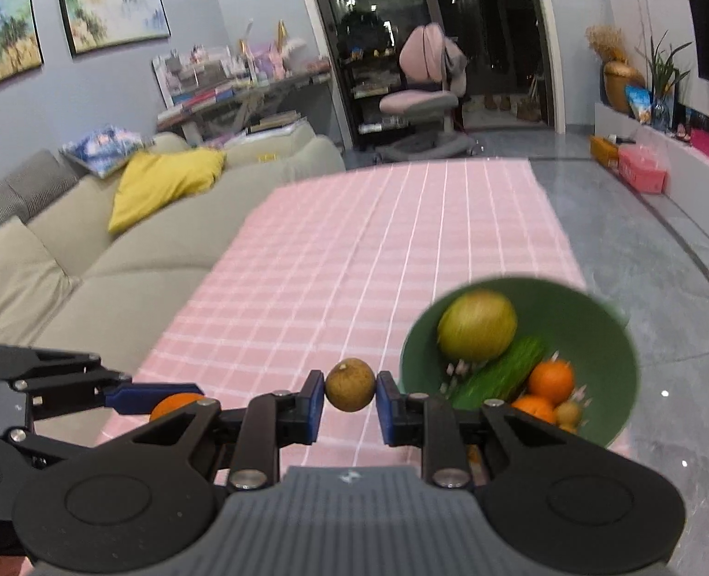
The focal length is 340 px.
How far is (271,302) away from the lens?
50.2cm

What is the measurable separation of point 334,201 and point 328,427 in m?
0.55

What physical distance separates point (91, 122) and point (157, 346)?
1.44 meters

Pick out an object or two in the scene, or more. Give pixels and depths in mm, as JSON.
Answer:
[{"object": "green bowl", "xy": [605, 318], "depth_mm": 245}]

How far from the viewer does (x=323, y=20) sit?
206.3 cm

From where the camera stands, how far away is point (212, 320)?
1.648ft

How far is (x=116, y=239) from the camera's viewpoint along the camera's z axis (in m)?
1.05

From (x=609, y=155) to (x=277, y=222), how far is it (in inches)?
77.38

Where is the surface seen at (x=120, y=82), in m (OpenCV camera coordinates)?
(-1.223, -1.096, 1.259)

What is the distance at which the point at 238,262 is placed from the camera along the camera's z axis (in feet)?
2.08

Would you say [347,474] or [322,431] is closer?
[347,474]

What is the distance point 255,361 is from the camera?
412 millimetres

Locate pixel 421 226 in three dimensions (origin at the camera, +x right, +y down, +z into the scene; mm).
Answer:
(115, -106, 582)

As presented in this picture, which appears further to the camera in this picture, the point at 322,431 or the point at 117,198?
the point at 117,198

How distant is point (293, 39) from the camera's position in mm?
2151

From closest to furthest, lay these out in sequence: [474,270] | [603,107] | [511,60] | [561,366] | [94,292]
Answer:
1. [561,366]
2. [474,270]
3. [94,292]
4. [603,107]
5. [511,60]

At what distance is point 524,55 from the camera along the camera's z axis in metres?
2.79

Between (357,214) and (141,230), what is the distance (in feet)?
2.45
